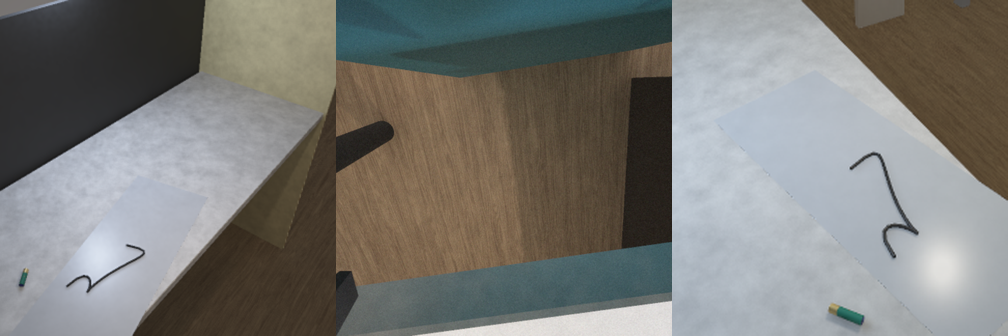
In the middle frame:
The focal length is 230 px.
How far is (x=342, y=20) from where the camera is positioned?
0.082 meters

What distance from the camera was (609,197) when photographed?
1.157m

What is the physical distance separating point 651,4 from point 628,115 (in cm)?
98.9

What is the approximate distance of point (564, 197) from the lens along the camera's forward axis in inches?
44.85

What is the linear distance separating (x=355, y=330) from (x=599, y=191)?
3.854 feet

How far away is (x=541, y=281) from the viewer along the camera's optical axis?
0.102 metres

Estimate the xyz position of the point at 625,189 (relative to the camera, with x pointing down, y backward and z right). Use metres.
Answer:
(0.103, -1.143, 0.584)

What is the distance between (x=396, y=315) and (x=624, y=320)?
0.299 feet

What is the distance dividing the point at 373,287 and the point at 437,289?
3.4 centimetres

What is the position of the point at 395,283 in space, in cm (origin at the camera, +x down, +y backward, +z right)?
(5.6, -11.0, -5.3)

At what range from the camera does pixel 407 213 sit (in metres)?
1.109

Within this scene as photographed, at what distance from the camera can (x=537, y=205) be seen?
3.757 feet

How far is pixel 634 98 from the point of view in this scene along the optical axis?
38.21 inches

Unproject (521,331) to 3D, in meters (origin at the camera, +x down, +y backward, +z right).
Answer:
(0.064, -0.091, 0.007)

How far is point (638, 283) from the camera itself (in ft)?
0.316

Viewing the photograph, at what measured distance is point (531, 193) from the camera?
3.672 ft

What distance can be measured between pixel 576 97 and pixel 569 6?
0.924m
